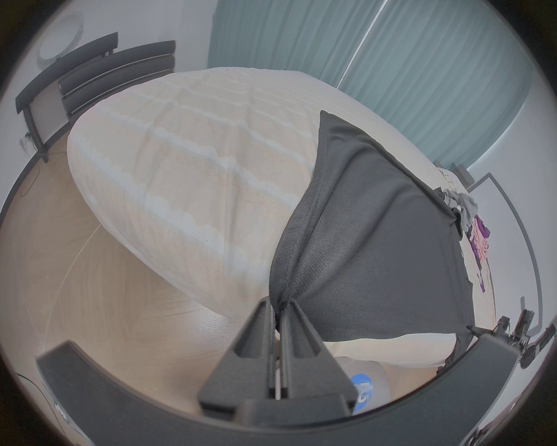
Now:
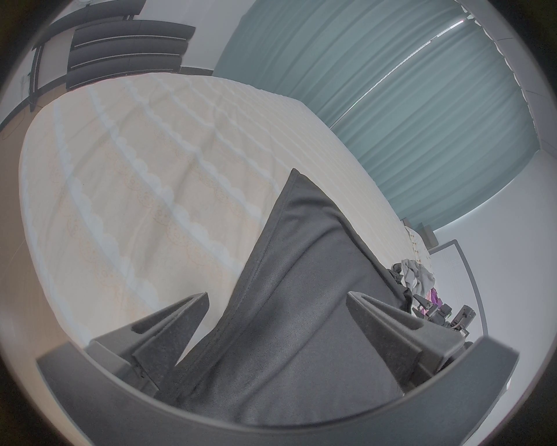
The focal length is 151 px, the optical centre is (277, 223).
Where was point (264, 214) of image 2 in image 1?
[314, 135]
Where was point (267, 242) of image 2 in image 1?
[325, 147]
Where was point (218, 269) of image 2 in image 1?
[297, 162]
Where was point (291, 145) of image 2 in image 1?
[311, 100]
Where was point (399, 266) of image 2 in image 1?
[439, 189]
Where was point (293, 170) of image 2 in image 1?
[322, 111]
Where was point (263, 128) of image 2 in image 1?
[284, 91]
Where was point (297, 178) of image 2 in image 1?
[327, 116]
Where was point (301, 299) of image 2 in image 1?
[364, 186]
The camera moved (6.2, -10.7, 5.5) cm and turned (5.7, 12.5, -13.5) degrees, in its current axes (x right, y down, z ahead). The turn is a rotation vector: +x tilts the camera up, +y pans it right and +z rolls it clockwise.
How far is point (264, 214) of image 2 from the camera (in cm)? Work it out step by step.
In image 1: (314, 135)
Lens distortion: too large to triangulate
Estimated depth ≈ 21.6 cm
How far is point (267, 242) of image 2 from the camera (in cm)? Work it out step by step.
In image 1: (325, 147)
Lens distortion: too large to triangulate
Estimated depth ≈ 19.0 cm
